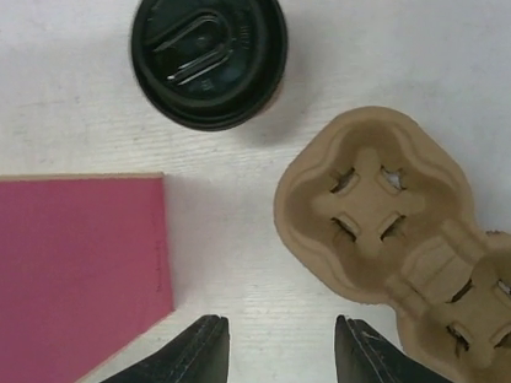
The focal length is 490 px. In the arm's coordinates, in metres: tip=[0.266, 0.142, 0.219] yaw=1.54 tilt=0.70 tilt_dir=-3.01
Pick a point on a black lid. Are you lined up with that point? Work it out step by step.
Black lid: at (209, 43)
Where the gripper would land, going straight down: (310, 225)
Offset right in the image: about -0.051 m
Offset up in the image: about 0.101 m
Image right, in the arm's axes = (cos(yaw), sin(yaw)) = (cos(1.54), sin(1.54)) = (0.031, 1.000)
Image up, in the arm's axes = (-sin(yaw), cos(yaw)) = (-1.000, 0.031)
Move = offset right * image right + offset up * image up = -0.051 * (0.031, 1.000) + 0.101 * (-1.000, 0.031) = (-0.103, -0.048) m
Target = tip + move = (0.266, 0.142) + (-0.103, -0.048) = (0.163, 0.094) m
Distance to move = sqrt((-0.103)^2 + (-0.048)^2) = 0.114 m
Lined up (within 0.02 m)? 0.114 >= 0.02, so no
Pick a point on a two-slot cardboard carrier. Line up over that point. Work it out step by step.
Two-slot cardboard carrier: at (431, 268)
Where the gripper would land, going straight down: (310, 225)
Offset right in the image: about 0.074 m
Offset up in the image: about -0.022 m
Image right, in the arm's axes = (cos(yaw), sin(yaw)) = (cos(1.54), sin(1.54)) = (0.031, 1.000)
Image up, in the arm's axes = (-sin(yaw), cos(yaw)) = (-1.000, 0.031)
Move = offset right * image right + offset up * image up = 0.074 * (0.031, 1.000) + (-0.022) * (-1.000, 0.031) = (0.024, 0.073) m
Target = tip + move = (0.266, 0.142) + (0.024, 0.073) = (0.290, 0.215) m
Distance to move = sqrt(0.024^2 + 0.073^2) = 0.077 m
Already lined up (within 0.02 m)? 0.077 >= 0.02, so no
